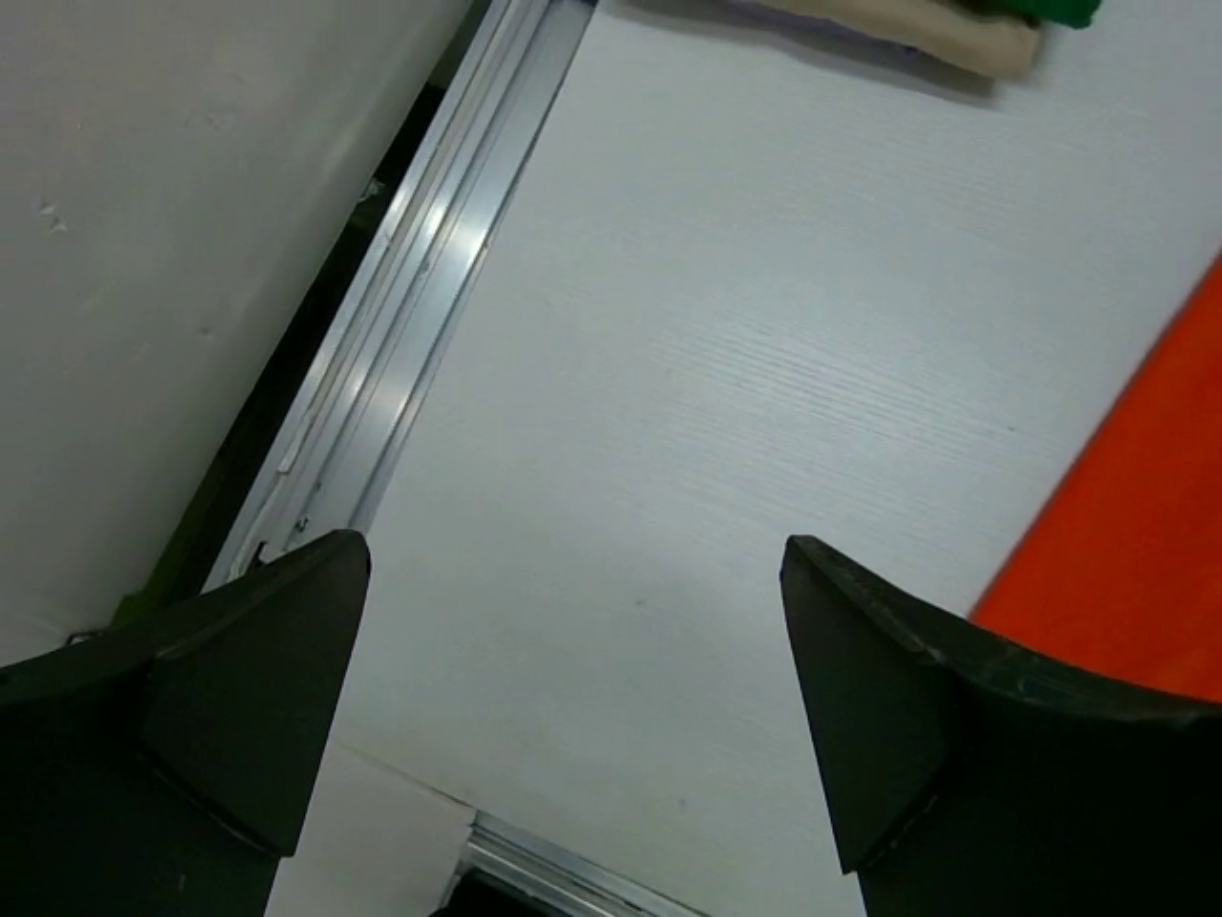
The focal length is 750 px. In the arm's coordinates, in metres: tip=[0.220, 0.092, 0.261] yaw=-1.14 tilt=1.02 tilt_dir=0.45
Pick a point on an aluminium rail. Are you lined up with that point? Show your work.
Aluminium rail: at (411, 362)
Going straight down, the gripper lands at: (612, 560)
Offset right in the picture ≈ -0.116 m
Offset up in the picture ≈ 0.113 m
Picture right, in the arm's axes = (cos(yaw), sin(yaw)) = (cos(-1.14), sin(-1.14)) = (0.418, -0.909)
Picture up, in the arm's axes = (-sin(yaw), cos(yaw)) = (0.909, 0.418)
Move = offset right * picture right + offset up * picture up = -0.116 * (0.418, -0.909) + 0.113 * (0.909, 0.418) = (0.054, 0.153) m
New position = tip + move = (0.220, 0.092) + (0.054, 0.153) = (0.274, 0.245) m
Length of the move = sqrt(0.054^2 + 0.153^2) = 0.162 m
Lined up (within 0.02 m)? 0.162 >= 0.02, so no
